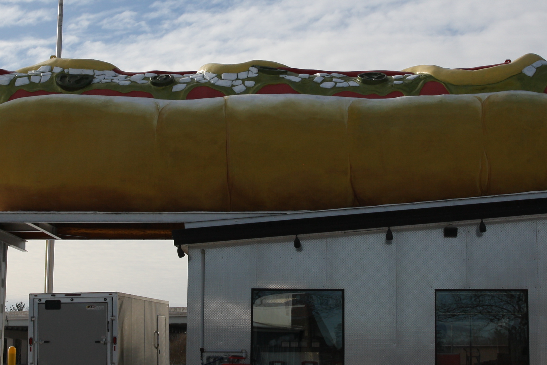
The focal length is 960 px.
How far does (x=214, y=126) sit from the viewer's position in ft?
68.9

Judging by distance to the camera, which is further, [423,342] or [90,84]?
[90,84]

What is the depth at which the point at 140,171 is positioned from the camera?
68.7ft

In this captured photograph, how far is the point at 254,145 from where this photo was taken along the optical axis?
68.5 ft

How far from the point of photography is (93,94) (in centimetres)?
2237

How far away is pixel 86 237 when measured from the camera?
24.3m

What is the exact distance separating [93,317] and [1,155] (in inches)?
169

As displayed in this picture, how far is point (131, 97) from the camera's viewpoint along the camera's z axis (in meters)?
22.2

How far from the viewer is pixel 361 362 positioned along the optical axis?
60.3ft

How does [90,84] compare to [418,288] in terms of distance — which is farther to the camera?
[90,84]

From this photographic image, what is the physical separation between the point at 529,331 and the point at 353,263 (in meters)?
3.44

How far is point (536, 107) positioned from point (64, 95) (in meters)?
10.4

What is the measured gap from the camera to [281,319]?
1890 cm

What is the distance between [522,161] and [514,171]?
273 mm

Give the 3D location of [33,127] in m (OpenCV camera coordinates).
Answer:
(-5.31, -1.22, 21.17)

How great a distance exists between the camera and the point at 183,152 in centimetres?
2095

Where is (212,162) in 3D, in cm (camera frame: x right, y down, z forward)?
(-133, -43, 2093)

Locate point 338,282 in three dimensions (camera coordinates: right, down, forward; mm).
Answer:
(1244, 1911, 18674)

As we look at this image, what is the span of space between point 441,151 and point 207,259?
5.45 meters

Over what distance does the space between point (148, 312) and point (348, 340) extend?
21.2 feet

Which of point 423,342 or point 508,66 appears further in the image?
point 508,66
